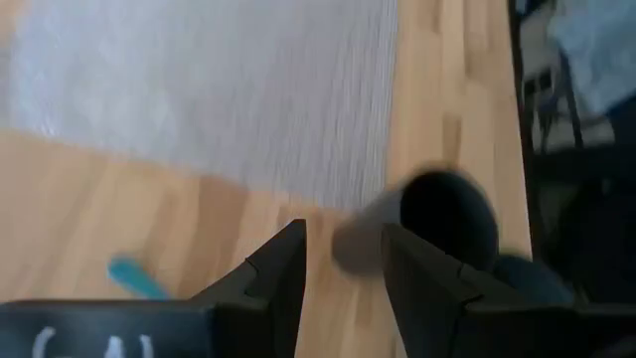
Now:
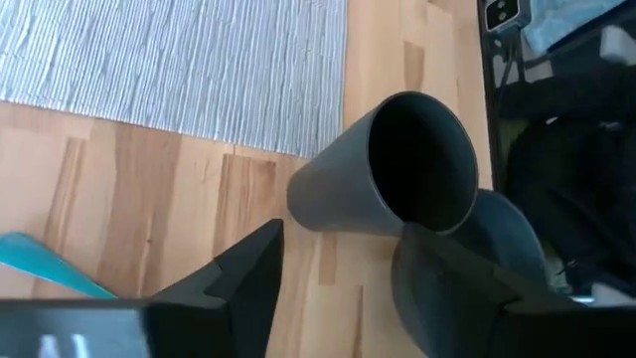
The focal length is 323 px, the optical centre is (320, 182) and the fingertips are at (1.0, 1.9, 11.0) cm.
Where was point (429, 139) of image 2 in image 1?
[456, 205]
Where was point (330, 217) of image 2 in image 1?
[367, 264]
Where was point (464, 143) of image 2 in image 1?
[486, 213]
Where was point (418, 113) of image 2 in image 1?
[447, 187]
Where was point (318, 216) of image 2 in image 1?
[357, 263]
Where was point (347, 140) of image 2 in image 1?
[384, 203]
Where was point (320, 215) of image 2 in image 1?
[359, 262]
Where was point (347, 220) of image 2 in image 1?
[379, 265]
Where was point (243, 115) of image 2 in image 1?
[299, 172]
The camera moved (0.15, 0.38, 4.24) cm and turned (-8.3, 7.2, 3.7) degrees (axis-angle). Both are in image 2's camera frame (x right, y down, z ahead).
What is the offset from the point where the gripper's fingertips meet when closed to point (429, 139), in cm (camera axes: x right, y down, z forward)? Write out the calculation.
Same point in image 1: (456, 205)
Lens distortion: small
Corrected for the turn = (456, 205) rotated by (8.3, -7.2, -3.7) degrees = (410, 151)
Shift in x = 410 - 429 = -19 px
Pixels from centre = 410 - 320 = 90 px
Depth = (focal length * move right - pixels from centre * move ahead) / shift = (323 * 0.15 - 90 * 4.24) / (-19) = (48.45 - 381.6) / (-19) = -333.15 / (-19) = 17.5 cm
Right of the camera = (x - centre x) * depth / focal length = (429 - 320) * 17.5 / 323 = 5.9 cm
Down from the camera = (y - centre y) * depth / focal length = (139 - 182) * 17.5 / 323 = -2.3 cm
From the fingertips = (right, down, depth) - fingertips = (5.9, -2.3, 17.5) - (1.0, 1.9, 11.0) = (4.9, -4.2, 6.5) cm
Between the fingers? no
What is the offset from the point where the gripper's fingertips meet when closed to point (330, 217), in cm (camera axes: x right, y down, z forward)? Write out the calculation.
Same point in image 1: (367, 264)
Lens distortion: small
Corrected for the turn = (367, 264) rotated by (8.3, -7.2, -3.7) degrees = (329, 213)
Shift in y = 213 - 217 = -4 px, too small to triangulate
Depth by eye ~ 20.2 cm
Right of the camera = (x - centre x) * depth / focal length = (330 - 320) * 20.2 / 323 = 0.6 cm
Down from the camera = (y - centre y) * depth / focal length = (217 - 182) * 20.2 / 323 = 2.2 cm
From the fingertips = (right, down, depth) - fingertips = (0.6, 2.2, 20.2) - (1.0, 1.9, 11.0) = (-0.4, 0.3, 9.2) cm
Between the fingers? no
